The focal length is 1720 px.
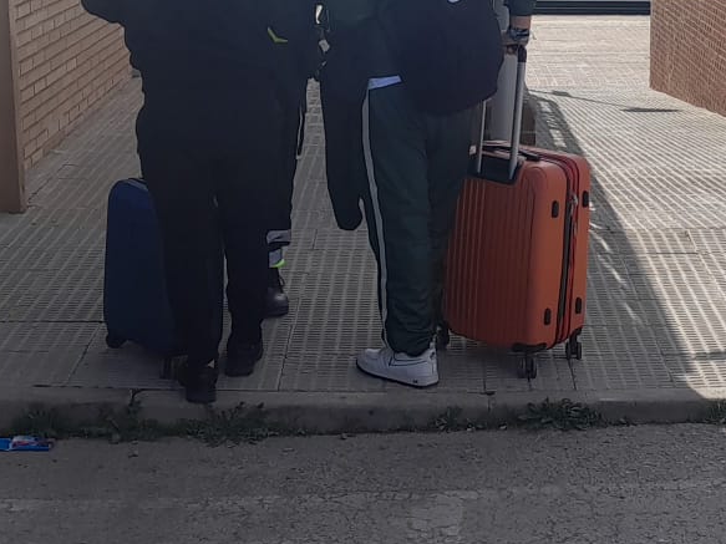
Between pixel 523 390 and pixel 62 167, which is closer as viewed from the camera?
pixel 523 390

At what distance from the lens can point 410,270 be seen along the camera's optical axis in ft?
18.0

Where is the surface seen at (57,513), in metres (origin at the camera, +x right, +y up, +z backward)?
(-0.83, -0.66, -4.92)

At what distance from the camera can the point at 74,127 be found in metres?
10.3

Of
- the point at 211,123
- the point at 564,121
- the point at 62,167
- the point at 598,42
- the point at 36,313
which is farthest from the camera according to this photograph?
the point at 598,42

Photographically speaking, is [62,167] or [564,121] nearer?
[62,167]

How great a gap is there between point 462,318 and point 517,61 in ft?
2.87

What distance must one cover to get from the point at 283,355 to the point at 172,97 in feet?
3.51

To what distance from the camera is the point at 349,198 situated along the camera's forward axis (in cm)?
558

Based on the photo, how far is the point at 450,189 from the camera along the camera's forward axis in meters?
5.54

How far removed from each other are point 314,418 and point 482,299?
68 cm

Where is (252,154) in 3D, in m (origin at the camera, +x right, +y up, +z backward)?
(-0.34, 0.36, -5.39)

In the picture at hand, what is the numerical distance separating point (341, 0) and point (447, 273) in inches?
40.2

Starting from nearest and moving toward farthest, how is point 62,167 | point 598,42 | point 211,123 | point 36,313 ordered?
point 211,123
point 36,313
point 62,167
point 598,42

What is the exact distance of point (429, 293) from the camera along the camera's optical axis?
18.2 ft

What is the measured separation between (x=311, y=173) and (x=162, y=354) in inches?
137

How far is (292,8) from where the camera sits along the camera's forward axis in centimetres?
538

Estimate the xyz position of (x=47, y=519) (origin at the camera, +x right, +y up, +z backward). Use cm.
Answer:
(-84, -67, -487)

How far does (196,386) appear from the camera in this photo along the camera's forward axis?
5525mm

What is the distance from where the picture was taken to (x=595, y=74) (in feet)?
67.6

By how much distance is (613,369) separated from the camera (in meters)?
5.81

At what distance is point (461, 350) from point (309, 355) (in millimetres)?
530
